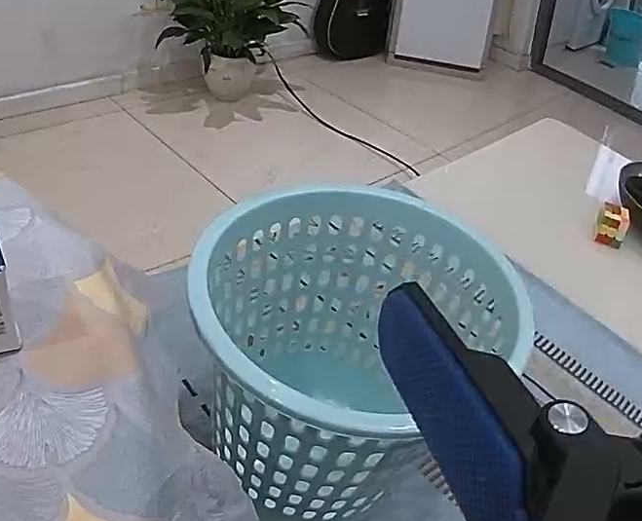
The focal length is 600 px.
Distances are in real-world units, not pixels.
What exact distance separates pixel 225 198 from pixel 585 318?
1.065 metres

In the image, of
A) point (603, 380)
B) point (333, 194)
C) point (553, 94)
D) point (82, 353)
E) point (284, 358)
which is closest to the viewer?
point (82, 353)

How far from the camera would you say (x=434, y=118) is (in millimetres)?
2256

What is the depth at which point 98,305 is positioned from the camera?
273mm

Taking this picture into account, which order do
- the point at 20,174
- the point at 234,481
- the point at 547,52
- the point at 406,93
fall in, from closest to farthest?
the point at 234,481 → the point at 20,174 → the point at 406,93 → the point at 547,52

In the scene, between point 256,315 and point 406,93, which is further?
point 406,93

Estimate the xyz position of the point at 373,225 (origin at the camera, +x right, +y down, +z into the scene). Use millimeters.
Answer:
(48, -30, 543)

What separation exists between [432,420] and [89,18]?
2.020 metres

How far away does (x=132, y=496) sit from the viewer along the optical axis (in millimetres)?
210

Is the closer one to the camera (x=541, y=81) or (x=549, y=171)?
(x=549, y=171)

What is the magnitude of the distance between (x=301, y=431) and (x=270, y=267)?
0.618 feet

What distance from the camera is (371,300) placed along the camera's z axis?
0.577m

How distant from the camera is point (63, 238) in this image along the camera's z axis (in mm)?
299

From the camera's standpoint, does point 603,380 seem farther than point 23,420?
Yes

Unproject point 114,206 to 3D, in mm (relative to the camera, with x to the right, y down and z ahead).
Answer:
(-541, -136, 1510)

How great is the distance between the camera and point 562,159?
4.052 feet

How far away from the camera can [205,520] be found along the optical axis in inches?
9.47

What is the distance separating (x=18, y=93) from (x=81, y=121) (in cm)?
23.9

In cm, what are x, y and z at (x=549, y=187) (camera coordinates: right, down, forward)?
(46.1, -11.9, 113.2)

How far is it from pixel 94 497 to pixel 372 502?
0.335m

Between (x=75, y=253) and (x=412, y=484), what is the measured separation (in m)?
0.445

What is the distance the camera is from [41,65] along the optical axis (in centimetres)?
174.9

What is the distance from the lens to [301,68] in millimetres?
2437
